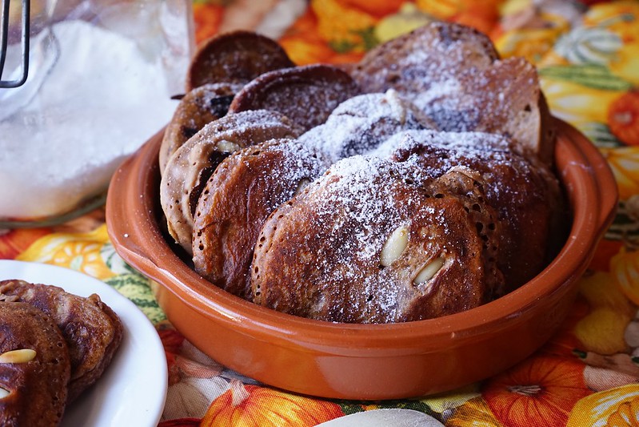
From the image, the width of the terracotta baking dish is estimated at fifteen centimetres.
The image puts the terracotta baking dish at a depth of thirty-six centimetres.
